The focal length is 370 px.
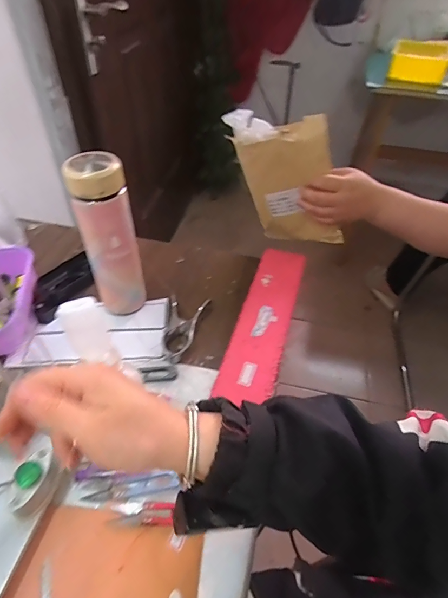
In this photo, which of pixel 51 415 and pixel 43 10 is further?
pixel 43 10

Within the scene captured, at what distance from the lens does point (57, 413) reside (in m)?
0.245

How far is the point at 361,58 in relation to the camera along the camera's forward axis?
1.366 meters

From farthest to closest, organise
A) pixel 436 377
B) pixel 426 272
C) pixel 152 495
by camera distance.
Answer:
1. pixel 436 377
2. pixel 426 272
3. pixel 152 495

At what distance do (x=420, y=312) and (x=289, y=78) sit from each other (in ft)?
3.432

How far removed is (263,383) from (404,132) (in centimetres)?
129.8

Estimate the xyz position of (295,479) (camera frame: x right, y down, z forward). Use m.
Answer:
(0.051, 0.127, 0.263)

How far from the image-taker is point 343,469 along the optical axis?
26.0cm

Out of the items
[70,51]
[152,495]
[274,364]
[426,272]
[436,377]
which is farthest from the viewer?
[436,377]

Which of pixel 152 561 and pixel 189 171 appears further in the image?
pixel 189 171

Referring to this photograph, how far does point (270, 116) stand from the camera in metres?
1.759

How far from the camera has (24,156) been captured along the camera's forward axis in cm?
80.0

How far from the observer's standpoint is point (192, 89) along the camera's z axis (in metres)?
1.616

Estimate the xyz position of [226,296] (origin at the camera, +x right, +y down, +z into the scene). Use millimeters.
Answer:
(5, -5, 595)

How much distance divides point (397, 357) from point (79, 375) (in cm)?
135.4

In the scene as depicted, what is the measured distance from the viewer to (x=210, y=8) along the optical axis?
57.63 inches

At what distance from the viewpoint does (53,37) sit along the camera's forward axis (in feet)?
2.609

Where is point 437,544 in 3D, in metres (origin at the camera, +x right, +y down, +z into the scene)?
(0.140, 0.161, 0.244)

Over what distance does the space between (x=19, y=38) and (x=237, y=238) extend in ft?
4.292

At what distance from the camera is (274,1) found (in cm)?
140.3

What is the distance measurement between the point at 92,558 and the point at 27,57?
0.882m

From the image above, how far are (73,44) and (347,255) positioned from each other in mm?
1194

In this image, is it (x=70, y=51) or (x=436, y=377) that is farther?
(x=436, y=377)
